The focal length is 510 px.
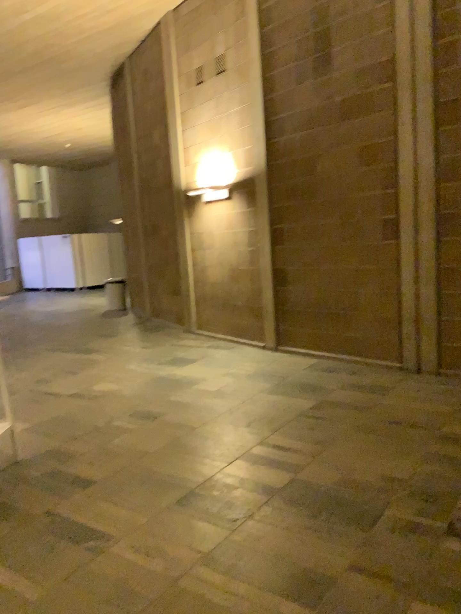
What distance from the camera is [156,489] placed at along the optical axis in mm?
3064

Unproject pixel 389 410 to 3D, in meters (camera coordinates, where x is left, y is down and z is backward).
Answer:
(-1.29, 0.89, -4.13)

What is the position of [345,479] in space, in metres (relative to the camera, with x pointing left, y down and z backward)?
(-0.69, 1.07, -3.04)

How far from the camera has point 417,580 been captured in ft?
7.04

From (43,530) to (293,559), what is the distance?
133cm

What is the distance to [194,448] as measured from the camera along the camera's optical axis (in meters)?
3.64

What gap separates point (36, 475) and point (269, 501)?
1.59 meters

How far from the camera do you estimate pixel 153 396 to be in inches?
193

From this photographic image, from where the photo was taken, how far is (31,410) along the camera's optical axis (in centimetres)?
472

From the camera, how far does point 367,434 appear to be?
369 centimetres

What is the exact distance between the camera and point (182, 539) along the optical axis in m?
2.53

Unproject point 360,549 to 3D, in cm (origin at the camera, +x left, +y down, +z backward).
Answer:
(-61, 116, -237)

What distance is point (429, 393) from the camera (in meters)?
4.46

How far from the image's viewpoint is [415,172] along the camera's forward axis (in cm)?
487

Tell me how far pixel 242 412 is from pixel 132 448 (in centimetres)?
103

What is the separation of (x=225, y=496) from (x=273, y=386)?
210cm

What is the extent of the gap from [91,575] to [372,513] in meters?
1.42
